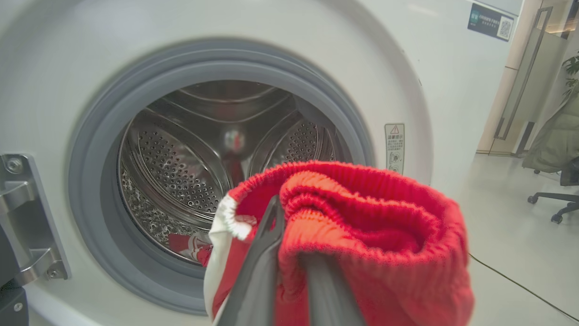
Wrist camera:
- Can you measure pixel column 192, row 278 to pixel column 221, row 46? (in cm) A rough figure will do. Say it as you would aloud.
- twenty-eight centimetres
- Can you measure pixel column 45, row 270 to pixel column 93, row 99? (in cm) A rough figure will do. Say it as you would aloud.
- eighteen centimetres
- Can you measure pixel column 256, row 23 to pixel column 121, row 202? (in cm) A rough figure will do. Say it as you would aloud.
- twenty-five centimetres
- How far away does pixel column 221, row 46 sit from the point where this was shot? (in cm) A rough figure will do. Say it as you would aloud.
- nineteen centimetres
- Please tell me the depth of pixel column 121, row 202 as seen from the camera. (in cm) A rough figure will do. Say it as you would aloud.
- twenty-seven centimetres
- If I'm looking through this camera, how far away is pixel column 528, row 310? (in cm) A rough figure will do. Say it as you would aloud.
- sixty-nine centimetres
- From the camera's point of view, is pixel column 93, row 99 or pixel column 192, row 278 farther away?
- pixel column 192, row 278
